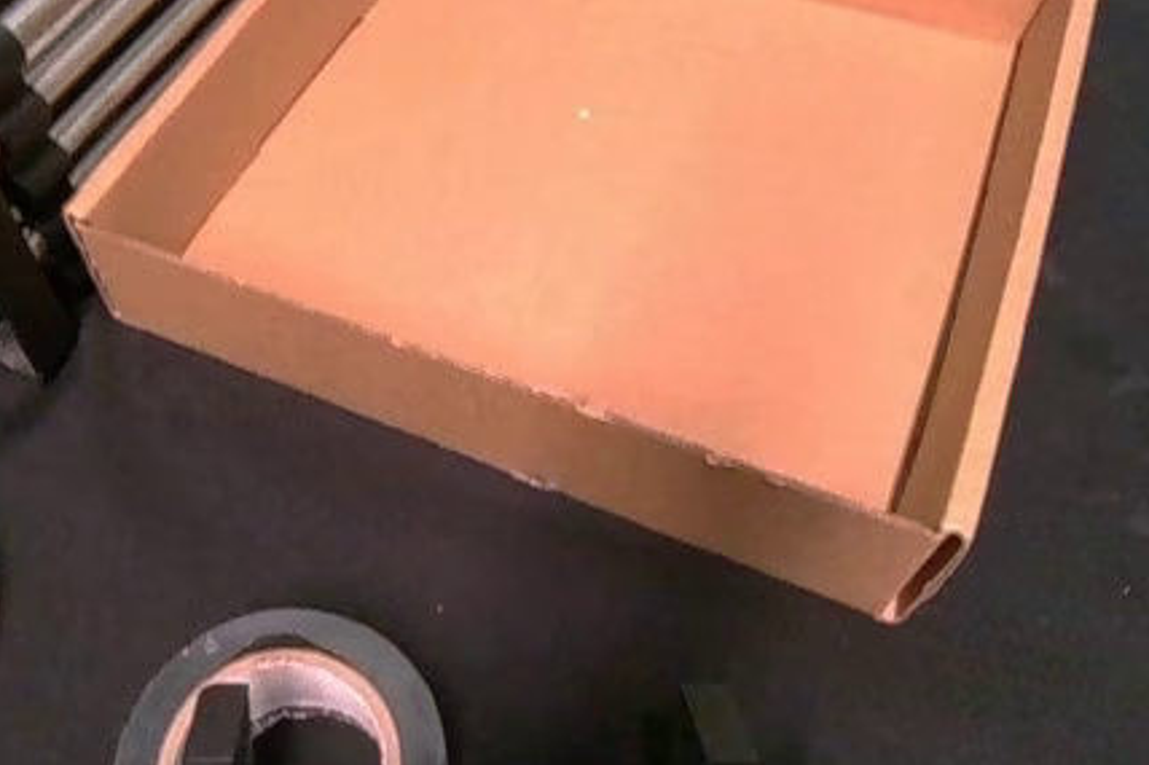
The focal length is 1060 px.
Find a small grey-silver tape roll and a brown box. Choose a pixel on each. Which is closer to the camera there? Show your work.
Small grey-silver tape roll: at (304, 664), depth ≈ 20.7 cm
Brown box: at (616, 157), depth ≈ 29.6 cm
Depths: 20.7 < 29.6
Closer: small grey-silver tape roll
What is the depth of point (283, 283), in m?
0.278
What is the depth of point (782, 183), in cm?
28.7
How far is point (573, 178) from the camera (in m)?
0.292
